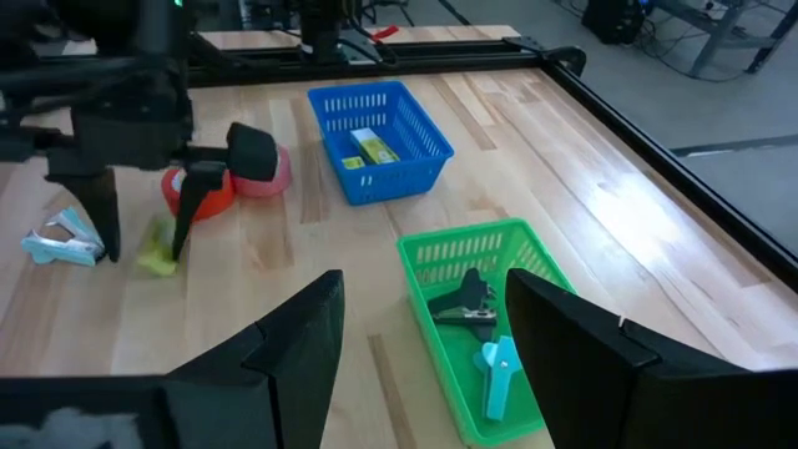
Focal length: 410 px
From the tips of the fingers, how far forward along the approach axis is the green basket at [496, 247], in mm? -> 220mm
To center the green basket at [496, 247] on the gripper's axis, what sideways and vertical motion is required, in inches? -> Right by 2.9in, down by 3.3in
